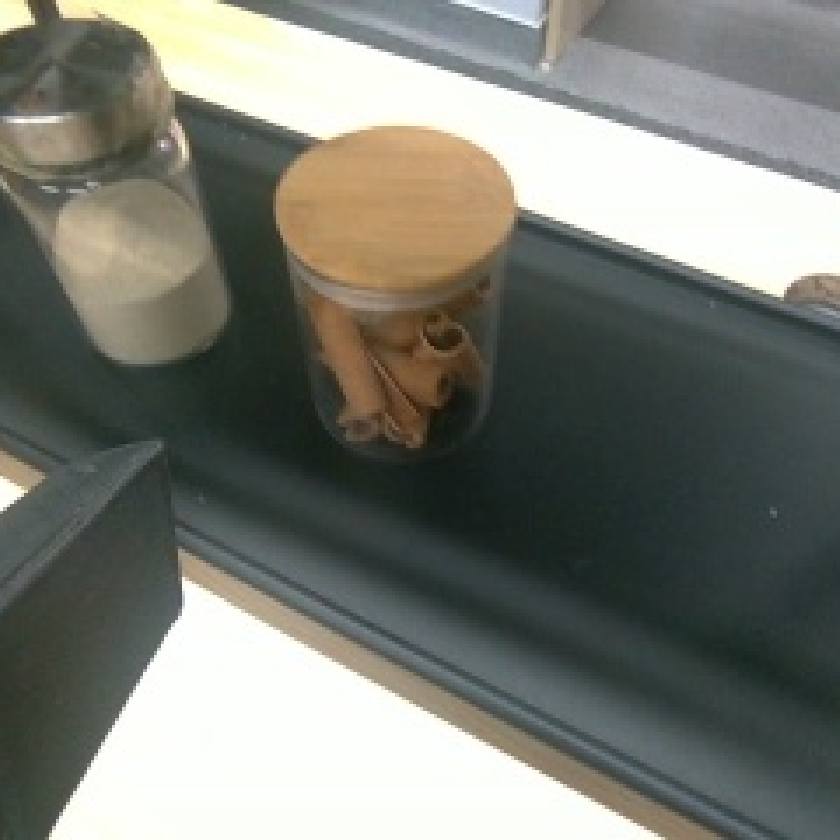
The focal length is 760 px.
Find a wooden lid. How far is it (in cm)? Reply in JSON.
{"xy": [397, 211], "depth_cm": 21.0}
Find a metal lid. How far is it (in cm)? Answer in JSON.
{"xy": [61, 85], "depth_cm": 21.1}
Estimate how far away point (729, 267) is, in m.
0.345
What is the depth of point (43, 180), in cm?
21.7
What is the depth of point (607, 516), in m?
0.255
